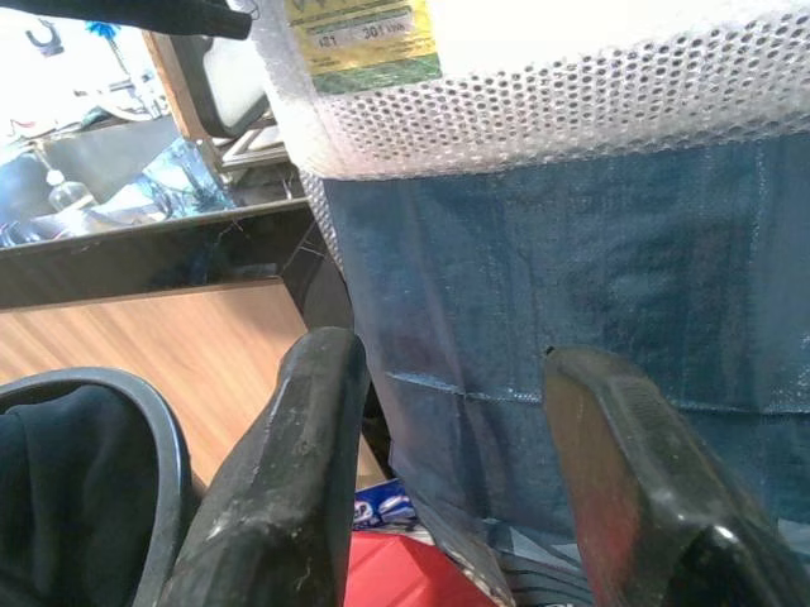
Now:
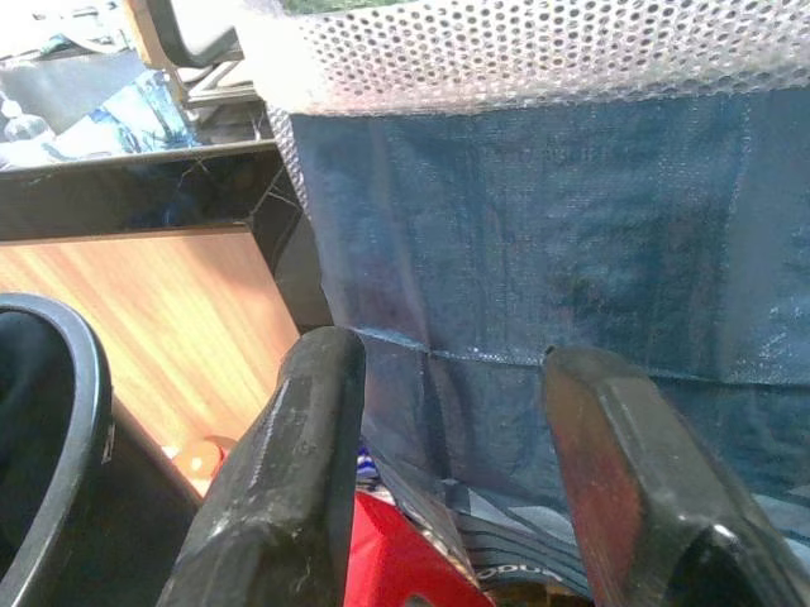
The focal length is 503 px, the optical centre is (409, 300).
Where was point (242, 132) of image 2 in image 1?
[273, 191]
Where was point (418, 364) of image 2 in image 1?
[454, 406]
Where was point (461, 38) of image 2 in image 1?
[481, 107]
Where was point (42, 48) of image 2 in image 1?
[82, 121]
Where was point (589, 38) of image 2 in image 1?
[602, 100]
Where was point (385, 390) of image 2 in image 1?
[422, 432]
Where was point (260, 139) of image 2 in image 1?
[291, 198]
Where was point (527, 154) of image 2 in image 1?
[550, 206]
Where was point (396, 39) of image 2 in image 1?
[421, 111]
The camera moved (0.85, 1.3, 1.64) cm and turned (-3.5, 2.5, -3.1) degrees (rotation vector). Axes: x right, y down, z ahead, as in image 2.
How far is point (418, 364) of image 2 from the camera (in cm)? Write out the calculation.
In image 1: (454, 406)
Lens distortion: small
Without the rotation = (454, 406) rotated by (3.5, -2.5, 3.1) degrees = (427, 376)
Shift in y = 376 − 364 = 12 px
Pixels from centre = 376 − 300 = 76 px
Depth = (focal length × move down − pixels from centre × move ahead) / shift = (503 × 1.3 − 76 × 1.64) / 12 = (653.9 − 124.64) / 12 = 529.26 / 12 = 44.1 cm
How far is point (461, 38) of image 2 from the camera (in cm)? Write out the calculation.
In image 1: (481, 107)
Lens distortion: small
Without the rotation = (481, 107) rotated by (3.5, -2.5, 3.1) degrees = (472, 76)
Shift in y = 76 − 38 = 38 px
Pixels from centre = 76 − 300 = -224 px
Depth = (focal length × move down − pixels from centre × move ahead) / shift = (503 × 1.3 − (-224) × 1.64) / 38 = (653.9 − (-367.36)) / 38 = 1021.26 / 38 = 26.9 cm
